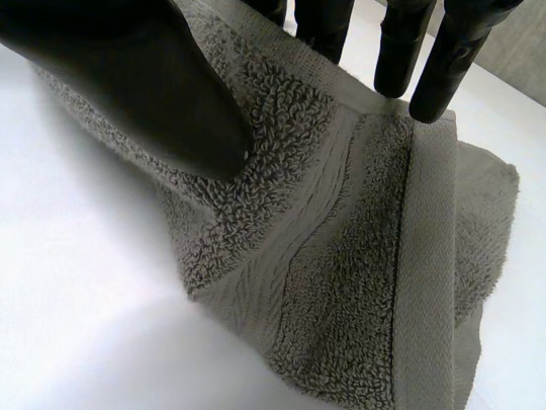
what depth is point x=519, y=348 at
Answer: 30.6cm
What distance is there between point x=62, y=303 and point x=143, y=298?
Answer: 5.3cm
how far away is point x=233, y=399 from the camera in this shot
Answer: 24.3cm
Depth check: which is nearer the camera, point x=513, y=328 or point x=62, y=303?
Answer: point x=62, y=303
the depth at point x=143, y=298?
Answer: 27.6cm
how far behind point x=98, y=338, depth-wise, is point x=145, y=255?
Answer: 4.3cm
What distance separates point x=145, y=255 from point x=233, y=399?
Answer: 12.1cm
